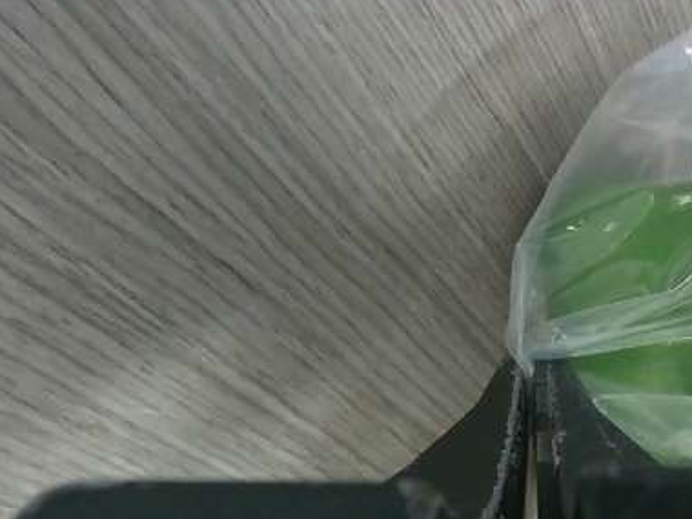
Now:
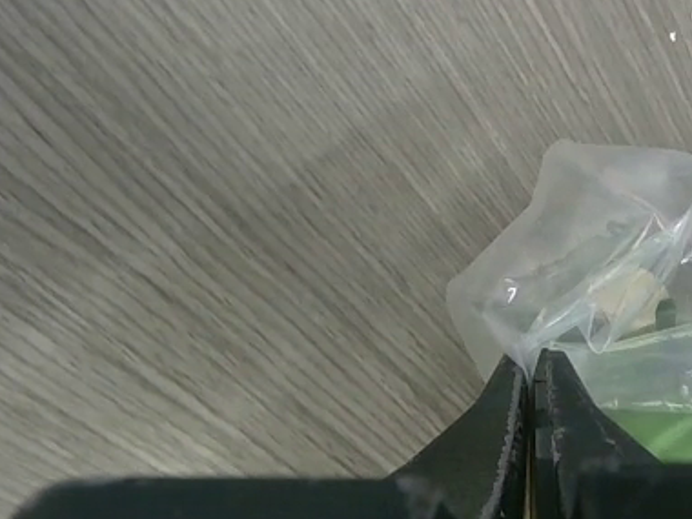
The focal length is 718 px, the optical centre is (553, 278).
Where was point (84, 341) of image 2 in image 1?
[158, 343]
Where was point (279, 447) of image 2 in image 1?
[363, 445]
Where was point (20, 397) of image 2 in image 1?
[85, 411]
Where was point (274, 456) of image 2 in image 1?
[356, 455]
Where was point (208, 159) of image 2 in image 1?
[307, 121]
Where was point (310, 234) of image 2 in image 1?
[413, 209]
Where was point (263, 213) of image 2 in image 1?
[364, 187]
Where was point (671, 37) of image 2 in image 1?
out of view
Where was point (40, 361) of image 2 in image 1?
[108, 369]
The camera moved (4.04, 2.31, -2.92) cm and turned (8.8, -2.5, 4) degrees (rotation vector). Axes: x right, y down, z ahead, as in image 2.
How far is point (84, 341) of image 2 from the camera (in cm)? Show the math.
In image 1: (158, 343)
Lens distortion: small
Without the rotation = (158, 343) rotated by (-8.8, 2.5, -4) degrees = (197, 481)
Disparity in y = 481 - 341 = 140 px
Pixels from centre = 481 - 278 = 203 px
Depth = (focal length * move down - pixels from centre * move ahead) / disparity = (718 * 2.31 - 203 * (-2.92)) / 140 = (1658.58 - (-592.76)) / 140 = 2251.34 / 140 = 16.1 cm
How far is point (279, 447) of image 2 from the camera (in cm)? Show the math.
In image 1: (363, 445)
Lens distortion: small
Without the rotation = (363, 445) rotated by (-8.8, 2.5, -4) degrees = (404, 577)
Disparity in y = 577 - 447 = 130 px
Pixels from centre = 577 - 278 = 299 px
Depth = (focal length * move down - pixels from centre * move ahead) / disparity = (718 * 2.31 - 299 * (-2.92)) / 130 = (1658.58 - (-873.08)) / 130 = 2531.66 / 130 = 19.5 cm
